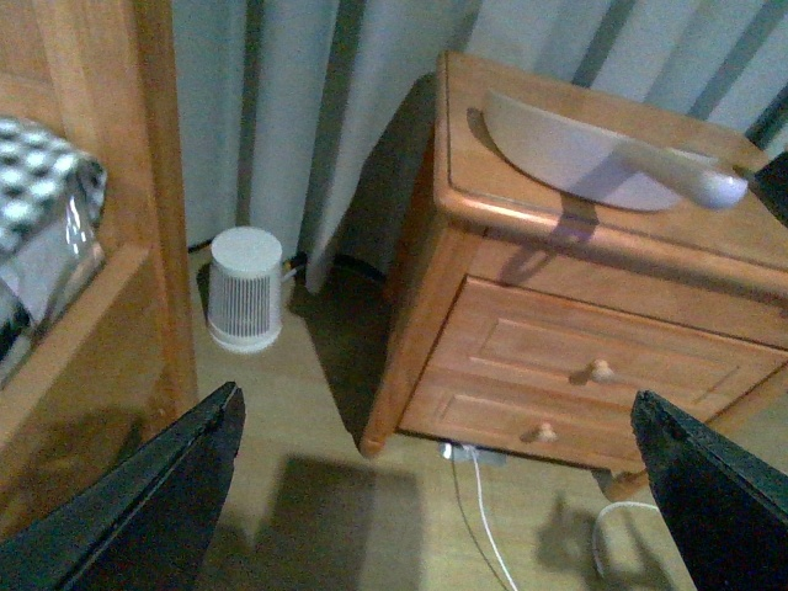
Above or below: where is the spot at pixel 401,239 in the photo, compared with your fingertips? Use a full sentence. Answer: In the photo, the spot at pixel 401,239 is above the fingertips.
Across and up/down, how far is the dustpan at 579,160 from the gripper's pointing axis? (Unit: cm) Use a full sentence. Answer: To line the gripper up with the dustpan at 579,160 in its own frame, it should move 15.0 cm right and 3.4 cm down.
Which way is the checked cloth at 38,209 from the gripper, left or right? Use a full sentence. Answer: From the hand's current position, the checked cloth at 38,209 is to the left.
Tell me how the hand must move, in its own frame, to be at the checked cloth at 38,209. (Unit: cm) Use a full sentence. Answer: The fingertips will meet the checked cloth at 38,209 after a gripper-frame move of 23.1 cm left, 3.3 cm down and 21.7 cm forward.
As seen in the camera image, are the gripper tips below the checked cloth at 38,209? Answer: Yes.
